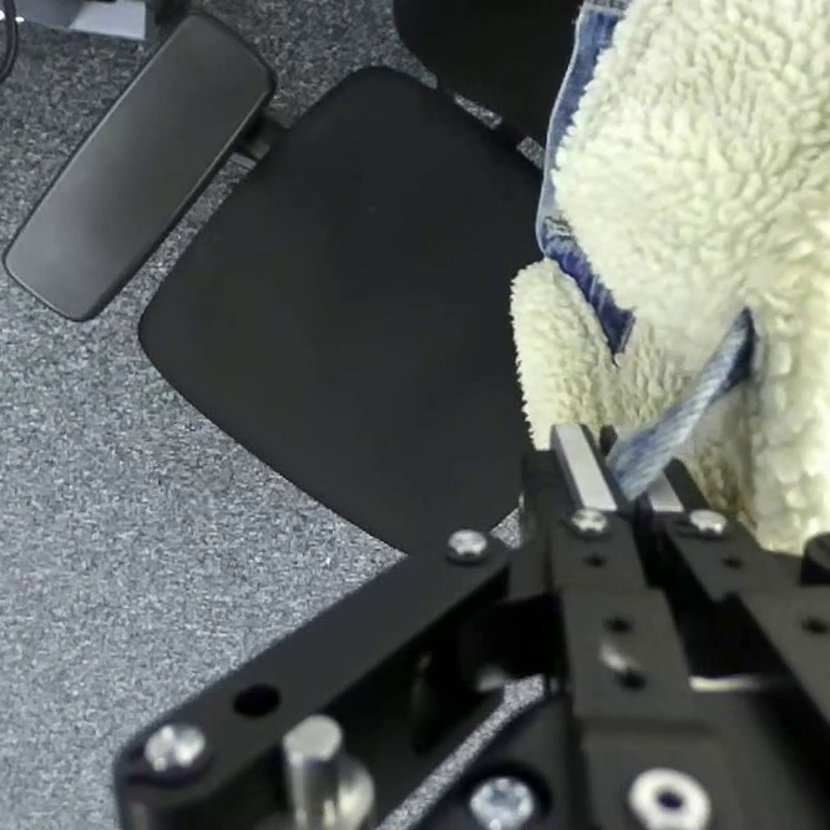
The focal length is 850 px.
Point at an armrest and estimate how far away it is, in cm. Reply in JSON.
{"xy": [146, 161], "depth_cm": 60.1}
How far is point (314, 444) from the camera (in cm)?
94.9
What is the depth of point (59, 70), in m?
1.258
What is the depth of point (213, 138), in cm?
59.9
